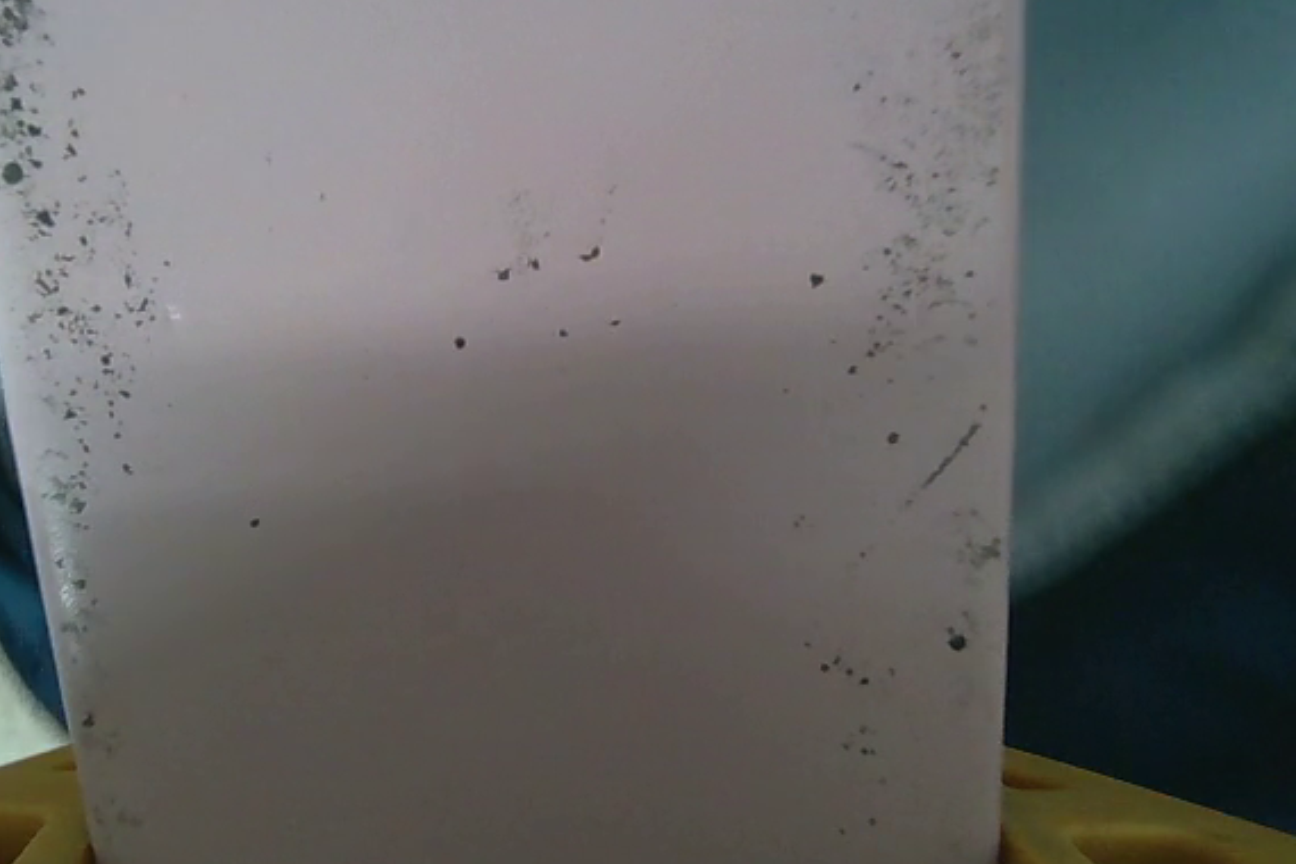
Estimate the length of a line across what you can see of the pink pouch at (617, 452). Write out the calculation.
True size ~ 6.7 cm
Edges: (14, 452), (1010, 452)
Size in pixels = 1010 - 14 = 996 px
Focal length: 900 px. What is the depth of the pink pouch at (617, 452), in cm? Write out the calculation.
Distance from the camera = focal length * true size / size in pixels = 900 * 6.7 / 996 = 6.1 cm
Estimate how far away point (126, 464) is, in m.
0.059
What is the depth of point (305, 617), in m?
0.061
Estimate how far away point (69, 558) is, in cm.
6.0
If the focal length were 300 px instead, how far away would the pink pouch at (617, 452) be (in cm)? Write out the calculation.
Distance from the camera = focal length * true size / size in pixels = 300 * 6.7 / 996 = 2.0 cm
